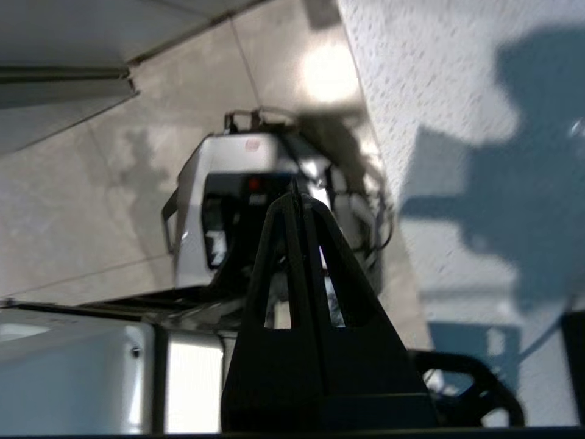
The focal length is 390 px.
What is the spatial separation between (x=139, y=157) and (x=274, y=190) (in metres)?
0.60

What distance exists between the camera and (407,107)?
31.2cm

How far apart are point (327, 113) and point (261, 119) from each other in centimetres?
19.5

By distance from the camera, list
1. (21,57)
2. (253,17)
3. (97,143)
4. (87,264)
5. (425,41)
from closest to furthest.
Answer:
(425,41)
(21,57)
(253,17)
(97,143)
(87,264)

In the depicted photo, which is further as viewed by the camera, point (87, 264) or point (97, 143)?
point (87, 264)

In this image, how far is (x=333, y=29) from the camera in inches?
40.82

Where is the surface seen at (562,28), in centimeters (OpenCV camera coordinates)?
(17.8, -12.7, 27.2)

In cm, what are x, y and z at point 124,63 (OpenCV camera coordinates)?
(-50.0, -46.3, 112.5)

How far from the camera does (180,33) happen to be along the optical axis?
1028mm

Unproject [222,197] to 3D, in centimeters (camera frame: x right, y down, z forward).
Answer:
(-19.0, -5.9, 103.7)

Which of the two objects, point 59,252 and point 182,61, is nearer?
point 182,61

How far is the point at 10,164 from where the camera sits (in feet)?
4.67

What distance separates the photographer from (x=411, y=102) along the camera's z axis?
30.9 centimetres

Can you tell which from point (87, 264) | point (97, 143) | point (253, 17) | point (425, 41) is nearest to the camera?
point (425, 41)

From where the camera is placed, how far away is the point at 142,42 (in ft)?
3.19

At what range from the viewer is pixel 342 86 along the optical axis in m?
1.09

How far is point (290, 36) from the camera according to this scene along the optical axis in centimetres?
107.0

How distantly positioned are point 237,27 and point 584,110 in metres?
0.99

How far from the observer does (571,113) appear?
0.963ft

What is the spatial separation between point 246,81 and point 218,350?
37.55 inches

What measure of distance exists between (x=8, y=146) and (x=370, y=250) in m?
1.22

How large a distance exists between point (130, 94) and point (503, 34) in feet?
3.85

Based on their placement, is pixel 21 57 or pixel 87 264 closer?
pixel 21 57
